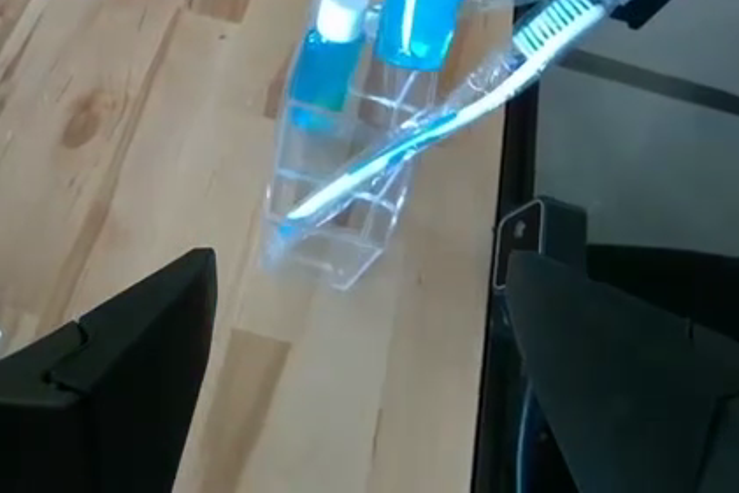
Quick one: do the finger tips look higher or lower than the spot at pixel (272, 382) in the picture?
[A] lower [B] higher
[B]
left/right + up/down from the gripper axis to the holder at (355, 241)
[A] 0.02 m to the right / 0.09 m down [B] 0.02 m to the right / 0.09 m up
[A]
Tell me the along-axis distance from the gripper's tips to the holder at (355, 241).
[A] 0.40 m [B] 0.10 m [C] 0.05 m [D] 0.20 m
[D]
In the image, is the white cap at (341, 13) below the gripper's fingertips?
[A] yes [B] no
[B]
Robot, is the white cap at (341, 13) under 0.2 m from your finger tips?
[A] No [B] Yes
[B]
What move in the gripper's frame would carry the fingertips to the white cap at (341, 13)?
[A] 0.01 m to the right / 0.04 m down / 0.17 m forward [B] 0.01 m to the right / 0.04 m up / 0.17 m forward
[B]
